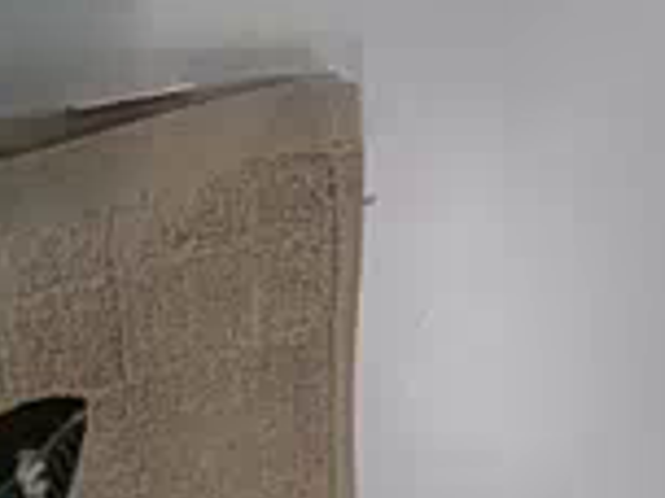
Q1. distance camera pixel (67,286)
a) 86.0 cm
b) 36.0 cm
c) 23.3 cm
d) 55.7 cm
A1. c) 23.3 cm

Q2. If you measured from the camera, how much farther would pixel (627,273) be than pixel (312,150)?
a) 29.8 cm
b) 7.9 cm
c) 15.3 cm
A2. b) 7.9 cm

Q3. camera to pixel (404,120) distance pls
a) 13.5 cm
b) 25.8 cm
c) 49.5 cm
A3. b) 25.8 cm

